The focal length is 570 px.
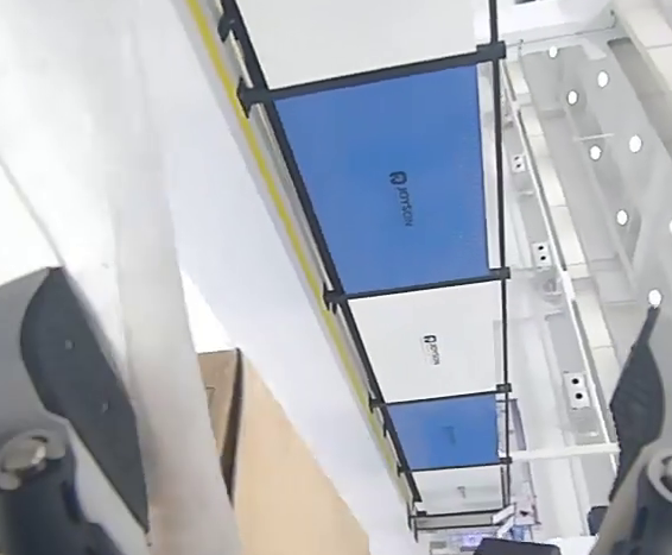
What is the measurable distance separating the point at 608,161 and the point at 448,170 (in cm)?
591.4

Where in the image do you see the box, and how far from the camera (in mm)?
[289,490], 318 mm

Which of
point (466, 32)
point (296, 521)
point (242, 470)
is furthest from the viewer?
point (466, 32)

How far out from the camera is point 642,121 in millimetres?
7508

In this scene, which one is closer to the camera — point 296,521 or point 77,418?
point 77,418

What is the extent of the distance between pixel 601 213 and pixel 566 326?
1.775m

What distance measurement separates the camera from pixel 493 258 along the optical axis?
332.9 cm

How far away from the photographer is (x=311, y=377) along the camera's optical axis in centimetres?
315.6

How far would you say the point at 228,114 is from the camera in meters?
2.413

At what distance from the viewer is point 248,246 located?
8.184 ft

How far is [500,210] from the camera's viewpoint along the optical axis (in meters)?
3.055

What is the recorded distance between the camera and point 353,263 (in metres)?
3.385

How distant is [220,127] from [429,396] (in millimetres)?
2898

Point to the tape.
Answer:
(173, 323)

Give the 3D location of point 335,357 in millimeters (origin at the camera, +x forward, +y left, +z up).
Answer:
(3670, -5, -514)

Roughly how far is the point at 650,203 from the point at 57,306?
8.563m

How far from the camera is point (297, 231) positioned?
10.179ft

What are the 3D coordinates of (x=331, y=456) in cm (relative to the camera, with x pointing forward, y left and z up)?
(335.5, 1.9, -106.6)
